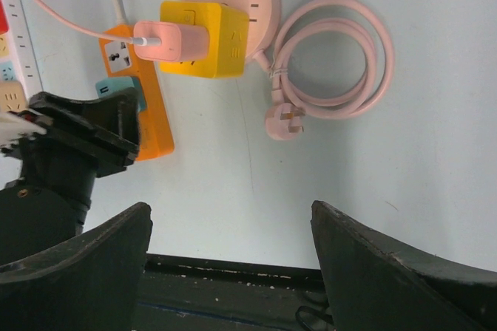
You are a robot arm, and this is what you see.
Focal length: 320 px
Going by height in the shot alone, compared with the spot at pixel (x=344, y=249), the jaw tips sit higher.
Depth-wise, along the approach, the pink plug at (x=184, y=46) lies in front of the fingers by 13.3 centimeters.
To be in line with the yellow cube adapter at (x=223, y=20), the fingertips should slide 0.6 centimeters left.
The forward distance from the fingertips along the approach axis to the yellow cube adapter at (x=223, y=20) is 17.3 centimeters.
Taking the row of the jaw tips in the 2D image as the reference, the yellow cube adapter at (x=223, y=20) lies above it.
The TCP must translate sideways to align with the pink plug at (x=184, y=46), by 3.4 centimeters left.
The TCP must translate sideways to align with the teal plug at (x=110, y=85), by 13.1 centimeters left.
